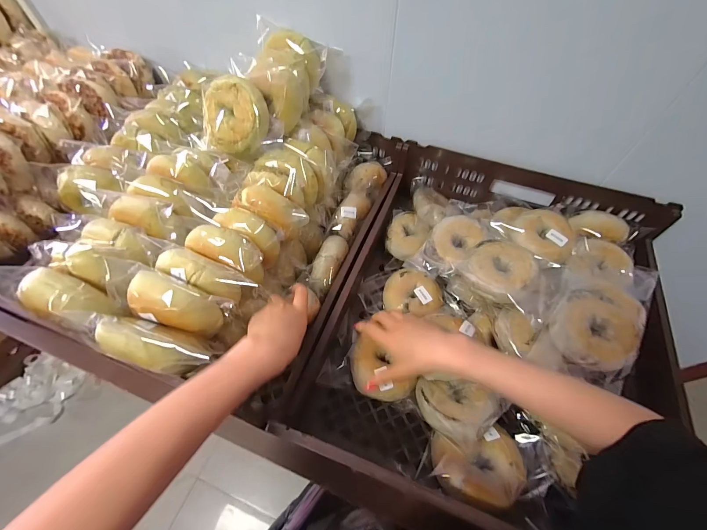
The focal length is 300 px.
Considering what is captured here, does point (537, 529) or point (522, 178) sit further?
point (522, 178)

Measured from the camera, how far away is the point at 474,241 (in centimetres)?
53.2

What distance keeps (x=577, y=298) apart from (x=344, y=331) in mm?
340

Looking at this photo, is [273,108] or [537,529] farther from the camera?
[273,108]

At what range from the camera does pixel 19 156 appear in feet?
1.68

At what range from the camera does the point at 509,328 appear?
439 mm

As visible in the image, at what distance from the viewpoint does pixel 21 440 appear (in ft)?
4.11

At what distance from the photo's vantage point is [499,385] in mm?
328

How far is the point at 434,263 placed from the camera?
21.11 inches

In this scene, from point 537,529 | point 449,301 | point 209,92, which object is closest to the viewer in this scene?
point 537,529

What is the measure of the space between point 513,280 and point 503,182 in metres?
0.25

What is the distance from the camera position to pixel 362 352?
46.6cm

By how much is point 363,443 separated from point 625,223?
0.57 m

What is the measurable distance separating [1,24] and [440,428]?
45.02 inches

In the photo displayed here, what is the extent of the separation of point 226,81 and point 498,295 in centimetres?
50.3

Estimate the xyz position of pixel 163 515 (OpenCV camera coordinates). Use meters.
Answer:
(-0.656, 0.863, 1.042)

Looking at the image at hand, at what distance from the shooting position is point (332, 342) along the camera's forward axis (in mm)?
493

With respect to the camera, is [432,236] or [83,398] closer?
[432,236]

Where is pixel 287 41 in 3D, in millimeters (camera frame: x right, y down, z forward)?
(-112, -381, 514)

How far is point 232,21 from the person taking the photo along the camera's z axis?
0.58m

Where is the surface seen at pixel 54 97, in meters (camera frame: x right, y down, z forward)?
(-0.542, -0.304, 0.547)

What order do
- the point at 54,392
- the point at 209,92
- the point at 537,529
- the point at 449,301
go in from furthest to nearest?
the point at 54,392
the point at 449,301
the point at 209,92
the point at 537,529

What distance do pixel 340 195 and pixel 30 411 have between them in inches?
66.34
